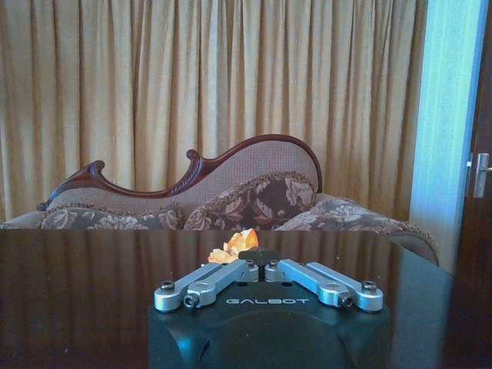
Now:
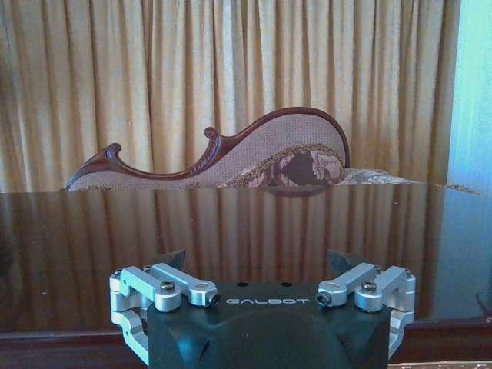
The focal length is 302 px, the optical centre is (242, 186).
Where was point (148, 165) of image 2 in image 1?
[130, 183]
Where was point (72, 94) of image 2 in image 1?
[57, 108]
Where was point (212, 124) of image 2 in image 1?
[194, 146]
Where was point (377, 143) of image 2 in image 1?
[350, 167]
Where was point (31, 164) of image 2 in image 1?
[11, 175]
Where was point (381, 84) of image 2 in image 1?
[355, 113]
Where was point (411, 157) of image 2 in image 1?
[380, 182]
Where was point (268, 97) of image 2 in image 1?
[249, 120]
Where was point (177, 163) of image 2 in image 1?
[158, 182]
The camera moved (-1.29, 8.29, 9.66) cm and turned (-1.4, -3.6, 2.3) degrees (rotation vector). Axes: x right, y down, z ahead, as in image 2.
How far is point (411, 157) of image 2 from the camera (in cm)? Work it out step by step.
Same point in image 1: (380, 182)
Lens distortion: small
Corrected for the turn = (380, 182) rotated by (1.4, 3.6, -2.3) degrees = (403, 168)
Disparity in y = 168 - 157 = 11 px
Pixels from centre = 168 - 186 = -18 px
Depth = (focal length * move down - pixels from centre * move ahead) / disparity = (302 * 8.29 - (-18) * 9.66) / 11 = (2503.58 - (-173.88)) / 11 = 2677.46 / 11 = 243.4 cm
